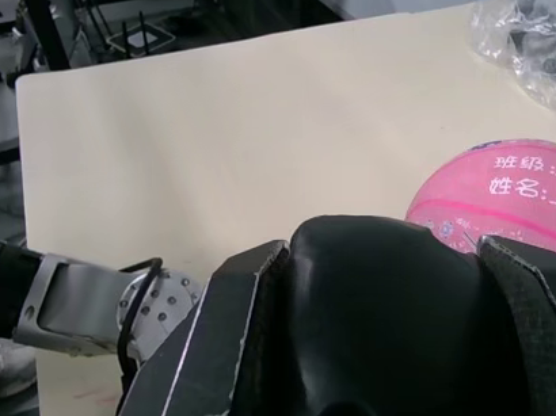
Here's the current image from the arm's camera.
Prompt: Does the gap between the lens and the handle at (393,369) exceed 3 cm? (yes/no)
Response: yes

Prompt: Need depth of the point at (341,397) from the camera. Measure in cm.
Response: 6.7

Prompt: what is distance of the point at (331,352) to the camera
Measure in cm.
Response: 7.1

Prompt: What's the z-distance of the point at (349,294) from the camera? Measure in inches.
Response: 3.1

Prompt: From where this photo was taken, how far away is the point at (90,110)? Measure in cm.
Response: 70.7

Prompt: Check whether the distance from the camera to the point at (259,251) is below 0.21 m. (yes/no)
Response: yes

